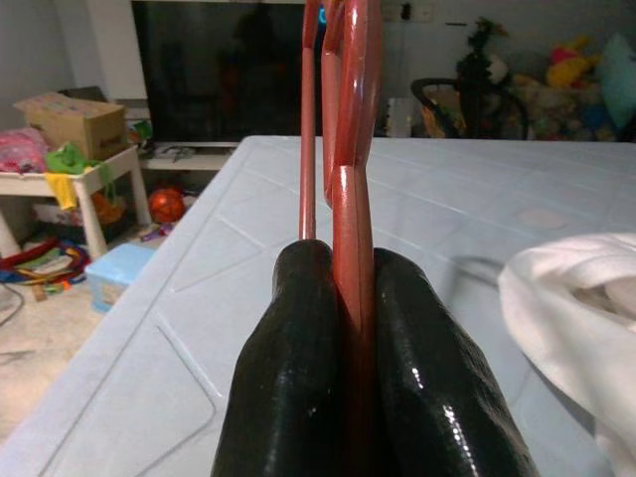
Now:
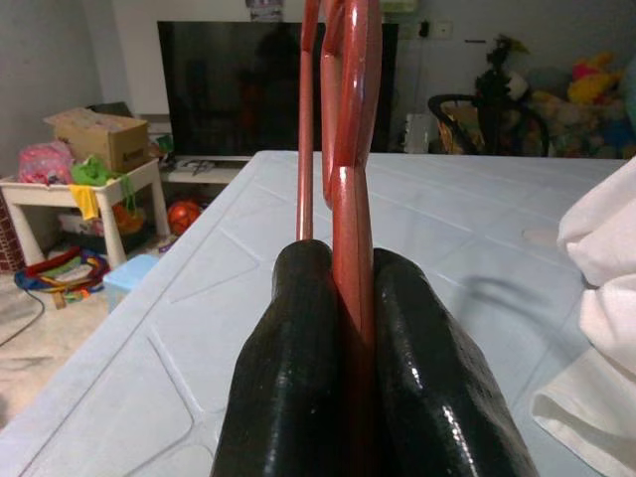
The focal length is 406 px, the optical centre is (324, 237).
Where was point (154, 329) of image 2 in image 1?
[163, 318]
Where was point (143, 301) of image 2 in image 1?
[147, 290]
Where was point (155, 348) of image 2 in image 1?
[166, 337]
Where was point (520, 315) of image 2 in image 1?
hidden
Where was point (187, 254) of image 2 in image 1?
[186, 242]
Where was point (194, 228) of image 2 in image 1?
[190, 215]
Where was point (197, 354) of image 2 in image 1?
[209, 341]
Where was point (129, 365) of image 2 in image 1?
[142, 354]
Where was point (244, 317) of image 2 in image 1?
[253, 303]
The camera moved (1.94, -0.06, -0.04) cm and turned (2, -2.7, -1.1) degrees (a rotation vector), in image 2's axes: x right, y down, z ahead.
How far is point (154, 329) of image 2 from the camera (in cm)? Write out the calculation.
In image 1: (163, 318)
Lens distortion: small
With the camera's turn undone = (163, 318) rotated by (-2, 2.7, 1.1) degrees = (182, 328)
Parallax in x = 182 - 154 = 28 px
Pixels from centre = 182 - 324 = -142 px
Depth = (focal length * move right - pixels from centre * move ahead) / parallax = (406 * 1.94 - (-142) * (-0.04)) / 28 = (787.64 - 5.68) / 28 = 781.96 / 28 = 27.9 cm
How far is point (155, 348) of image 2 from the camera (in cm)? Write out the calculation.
In image 1: (166, 337)
Lens distortion: small
With the camera's turn undone = (166, 337) rotated by (-2, 2.7, 1.1) degrees = (184, 347)
Parallax in x = 184 - 155 = 29 px
Pixels from centre = 184 - 324 = -140 px
Depth = (focal length * move right - pixels from centre * move ahead) / parallax = (406 * 1.94 - (-140) * (-0.04)) / 29 = (787.64 - 5.6) / 29 = 782.04 / 29 = 27.0 cm
